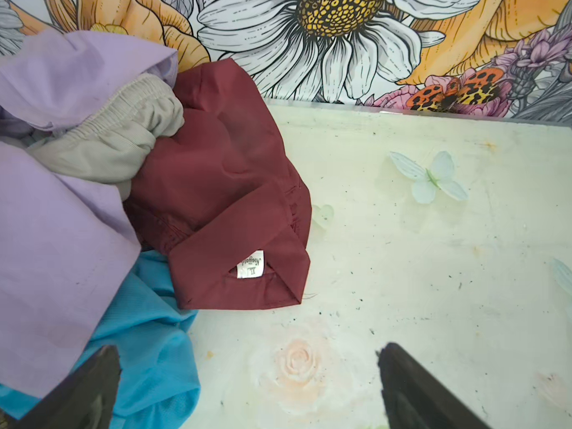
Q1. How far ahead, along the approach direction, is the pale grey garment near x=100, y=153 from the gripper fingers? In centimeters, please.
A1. 14.4 cm

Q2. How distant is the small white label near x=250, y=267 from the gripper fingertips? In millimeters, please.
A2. 178 mm

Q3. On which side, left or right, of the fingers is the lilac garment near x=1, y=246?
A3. left

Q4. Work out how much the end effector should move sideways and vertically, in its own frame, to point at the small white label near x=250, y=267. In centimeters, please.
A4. right by 0.2 cm, down by 8.6 cm

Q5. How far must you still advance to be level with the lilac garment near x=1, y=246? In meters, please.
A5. 0.075 m

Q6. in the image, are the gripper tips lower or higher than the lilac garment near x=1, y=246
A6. lower

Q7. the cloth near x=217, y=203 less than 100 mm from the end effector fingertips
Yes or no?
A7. no

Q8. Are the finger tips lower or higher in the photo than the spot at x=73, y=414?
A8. higher

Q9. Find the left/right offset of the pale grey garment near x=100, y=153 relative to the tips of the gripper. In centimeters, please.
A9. left by 11.0 cm

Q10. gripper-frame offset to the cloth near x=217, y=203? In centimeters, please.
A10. left by 2.6 cm, down by 2.1 cm, forward by 15.5 cm

